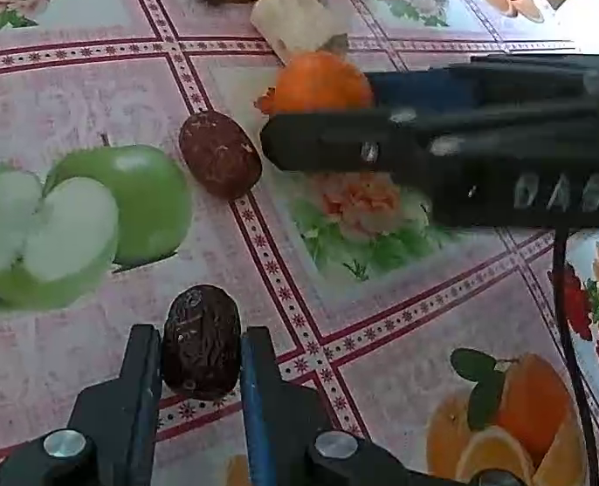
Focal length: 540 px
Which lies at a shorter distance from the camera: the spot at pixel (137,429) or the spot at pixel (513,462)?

spot at pixel (137,429)

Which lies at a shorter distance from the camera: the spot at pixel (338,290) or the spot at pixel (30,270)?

spot at pixel (30,270)

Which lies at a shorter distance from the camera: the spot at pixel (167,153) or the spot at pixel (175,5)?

spot at pixel (167,153)

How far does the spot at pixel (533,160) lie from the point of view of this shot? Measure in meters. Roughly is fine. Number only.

0.10

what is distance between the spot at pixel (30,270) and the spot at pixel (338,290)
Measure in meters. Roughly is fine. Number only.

0.10

